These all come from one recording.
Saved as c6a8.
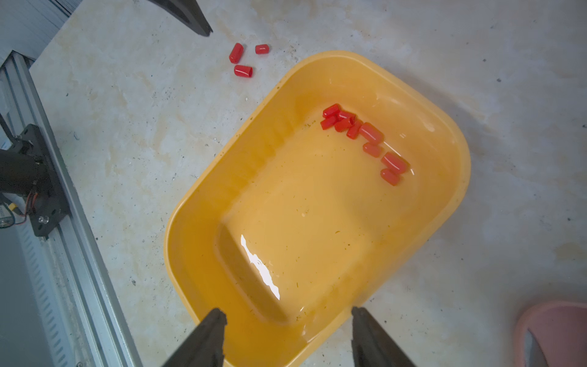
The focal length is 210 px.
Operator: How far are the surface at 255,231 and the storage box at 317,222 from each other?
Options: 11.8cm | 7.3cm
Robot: 7.3cm
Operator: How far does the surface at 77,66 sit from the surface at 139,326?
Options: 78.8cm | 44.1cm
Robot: 44.1cm
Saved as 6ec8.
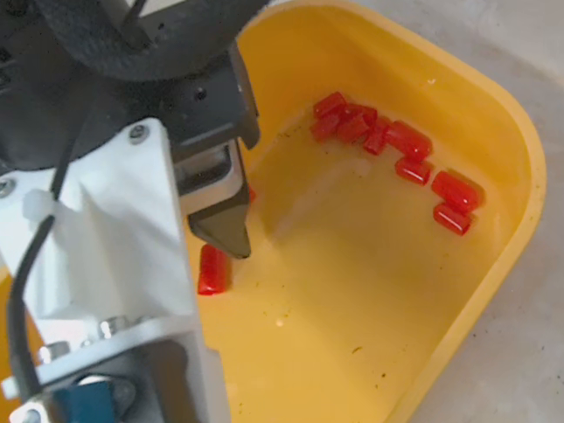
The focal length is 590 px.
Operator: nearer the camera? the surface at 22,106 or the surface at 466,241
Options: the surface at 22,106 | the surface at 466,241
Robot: the surface at 22,106
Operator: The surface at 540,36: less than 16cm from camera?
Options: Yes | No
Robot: No
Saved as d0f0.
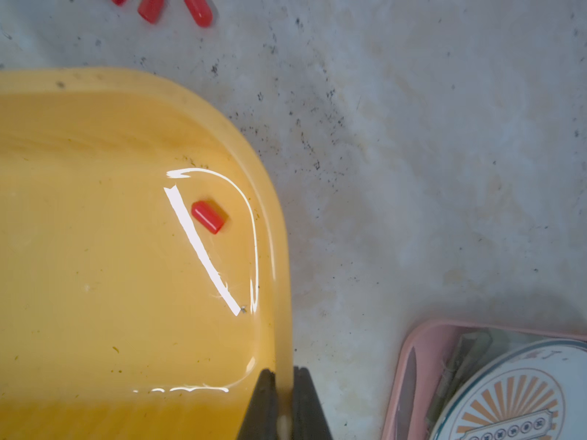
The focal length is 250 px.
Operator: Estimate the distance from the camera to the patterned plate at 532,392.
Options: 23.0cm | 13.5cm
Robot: 23.0cm
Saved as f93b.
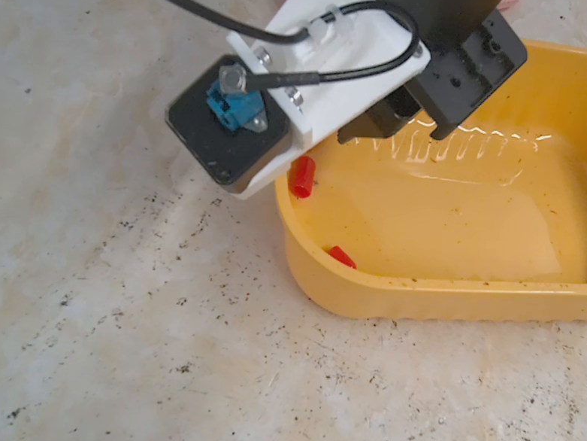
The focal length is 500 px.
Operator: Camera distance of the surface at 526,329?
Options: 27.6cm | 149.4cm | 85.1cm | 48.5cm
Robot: 27.6cm
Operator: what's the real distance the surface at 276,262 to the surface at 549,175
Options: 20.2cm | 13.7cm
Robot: 20.2cm
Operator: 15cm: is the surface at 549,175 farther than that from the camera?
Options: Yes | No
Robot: Yes
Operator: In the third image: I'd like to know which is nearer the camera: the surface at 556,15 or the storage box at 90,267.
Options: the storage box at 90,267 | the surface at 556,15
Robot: the storage box at 90,267
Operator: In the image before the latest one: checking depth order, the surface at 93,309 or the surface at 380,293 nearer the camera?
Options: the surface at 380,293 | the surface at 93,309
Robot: the surface at 93,309
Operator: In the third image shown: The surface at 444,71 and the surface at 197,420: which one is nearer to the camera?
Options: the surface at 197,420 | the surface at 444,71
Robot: the surface at 197,420
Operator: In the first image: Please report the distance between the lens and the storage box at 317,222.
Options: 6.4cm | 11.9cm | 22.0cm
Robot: 22.0cm
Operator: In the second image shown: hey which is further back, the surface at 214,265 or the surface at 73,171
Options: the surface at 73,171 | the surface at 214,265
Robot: the surface at 214,265
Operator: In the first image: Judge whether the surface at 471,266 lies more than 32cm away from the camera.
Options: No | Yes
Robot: No
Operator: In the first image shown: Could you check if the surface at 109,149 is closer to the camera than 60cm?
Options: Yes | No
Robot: Yes
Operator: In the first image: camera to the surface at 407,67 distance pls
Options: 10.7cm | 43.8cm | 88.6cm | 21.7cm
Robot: 21.7cm
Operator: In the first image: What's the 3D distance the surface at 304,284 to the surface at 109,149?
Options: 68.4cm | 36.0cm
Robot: 36.0cm
